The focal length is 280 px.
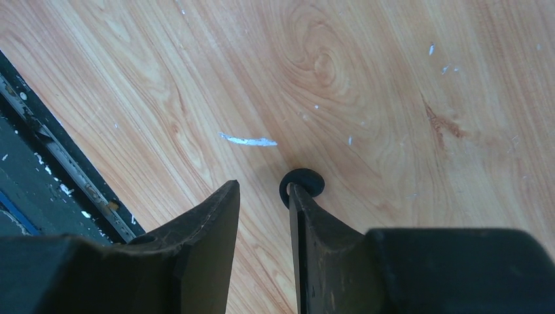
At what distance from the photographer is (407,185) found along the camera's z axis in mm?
149

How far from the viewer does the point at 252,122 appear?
15.4 cm

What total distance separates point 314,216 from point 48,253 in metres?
0.074

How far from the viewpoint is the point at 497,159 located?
0.441 ft

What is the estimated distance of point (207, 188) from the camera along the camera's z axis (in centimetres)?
17.8

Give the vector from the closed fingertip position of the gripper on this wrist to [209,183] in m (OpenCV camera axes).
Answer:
(-0.035, 0.000, 0.027)

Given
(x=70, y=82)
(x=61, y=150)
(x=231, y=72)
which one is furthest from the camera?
(x=61, y=150)

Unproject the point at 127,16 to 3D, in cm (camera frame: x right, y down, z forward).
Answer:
(-7.7, -7.3, 14.7)

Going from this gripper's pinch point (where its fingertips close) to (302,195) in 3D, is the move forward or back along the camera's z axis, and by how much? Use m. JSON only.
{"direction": "back", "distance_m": 0.032}

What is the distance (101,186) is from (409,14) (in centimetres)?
23.1

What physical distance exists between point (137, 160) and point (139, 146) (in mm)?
11

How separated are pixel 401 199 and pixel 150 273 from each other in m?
0.138

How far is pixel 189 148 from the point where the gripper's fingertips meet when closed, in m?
0.055

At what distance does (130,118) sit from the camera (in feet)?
0.560

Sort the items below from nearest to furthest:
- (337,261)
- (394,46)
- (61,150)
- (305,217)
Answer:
(337,261), (305,217), (394,46), (61,150)

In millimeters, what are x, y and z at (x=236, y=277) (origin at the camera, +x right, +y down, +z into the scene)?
(-28, 89, 204)

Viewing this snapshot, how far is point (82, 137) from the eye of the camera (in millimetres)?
185

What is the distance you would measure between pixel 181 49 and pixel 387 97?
0.108m

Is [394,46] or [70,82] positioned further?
[70,82]

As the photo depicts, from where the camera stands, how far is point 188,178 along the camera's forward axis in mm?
178

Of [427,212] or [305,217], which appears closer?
[305,217]

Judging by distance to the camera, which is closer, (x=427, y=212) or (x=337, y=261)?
(x=337, y=261)

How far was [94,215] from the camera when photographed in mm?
217

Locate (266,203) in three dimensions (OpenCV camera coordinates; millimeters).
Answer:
(-5, 30, 173)

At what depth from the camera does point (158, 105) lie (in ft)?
0.535

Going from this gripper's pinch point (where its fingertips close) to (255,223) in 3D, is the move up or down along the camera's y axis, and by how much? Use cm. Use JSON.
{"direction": "down", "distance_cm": 2.6}
